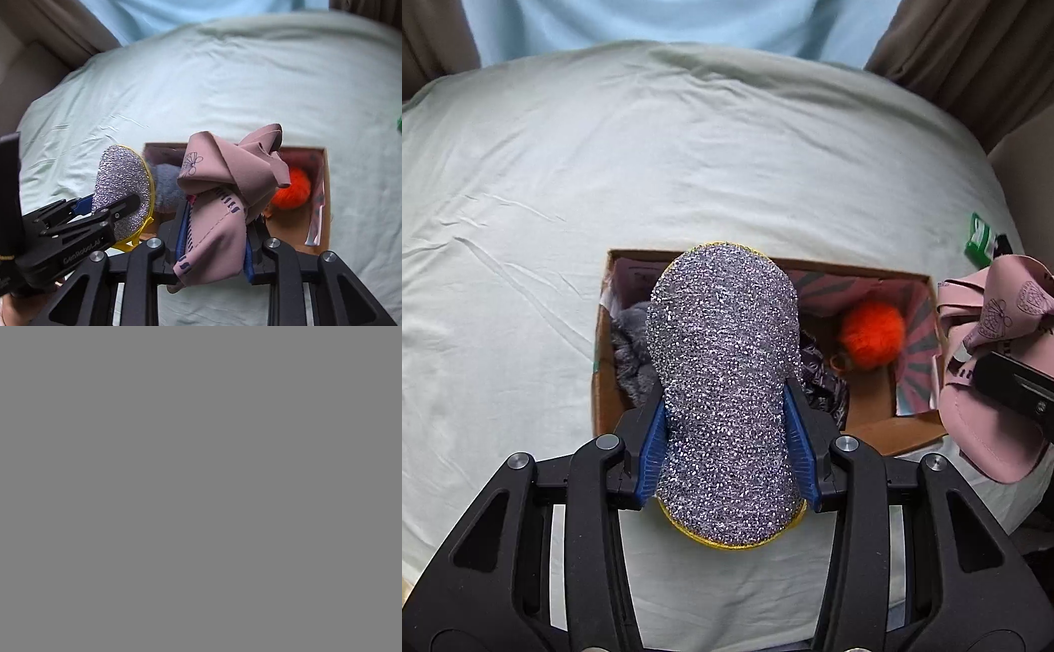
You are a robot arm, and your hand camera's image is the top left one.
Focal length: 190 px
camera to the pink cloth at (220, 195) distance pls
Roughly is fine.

4 inches.

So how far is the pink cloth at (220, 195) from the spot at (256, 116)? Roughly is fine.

13 inches.

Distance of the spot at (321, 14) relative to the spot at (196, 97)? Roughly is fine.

20 inches.

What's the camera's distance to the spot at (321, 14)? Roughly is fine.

15 inches.

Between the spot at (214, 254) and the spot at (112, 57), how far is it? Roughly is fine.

39 inches.

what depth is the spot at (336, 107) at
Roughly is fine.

13 inches.

